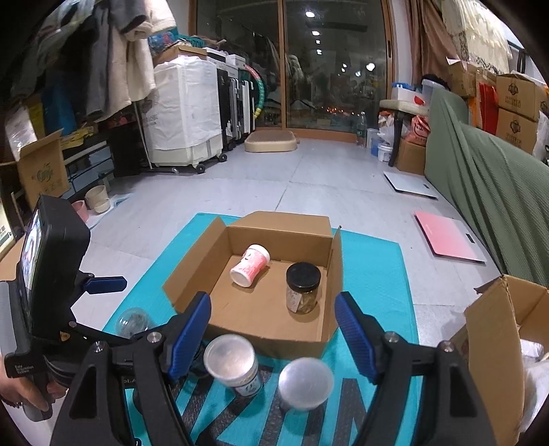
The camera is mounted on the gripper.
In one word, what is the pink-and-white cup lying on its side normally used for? Drinking
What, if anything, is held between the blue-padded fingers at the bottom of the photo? The fingers are open and are not holding anything.
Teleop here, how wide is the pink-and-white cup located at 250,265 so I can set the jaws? Around 4.6 cm, I'd say.
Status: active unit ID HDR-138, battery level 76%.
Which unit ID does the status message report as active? The active unit ID is HDR-138.
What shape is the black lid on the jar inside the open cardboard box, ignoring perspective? Round, like a disc
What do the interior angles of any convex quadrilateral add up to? 360 degrees
